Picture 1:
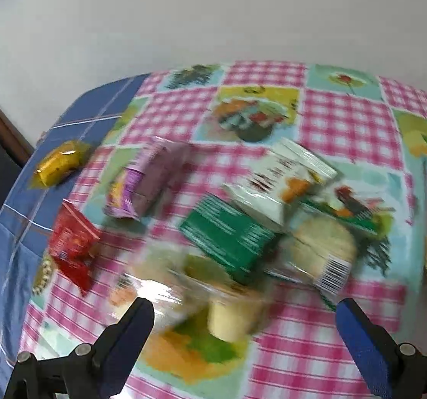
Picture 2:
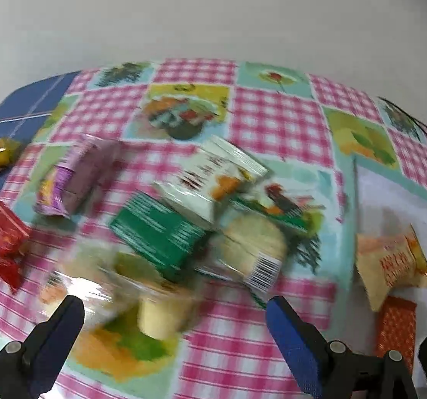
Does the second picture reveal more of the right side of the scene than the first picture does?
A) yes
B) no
A) yes
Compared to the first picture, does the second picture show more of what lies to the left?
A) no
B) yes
A) no
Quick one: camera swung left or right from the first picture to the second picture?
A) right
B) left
A) right
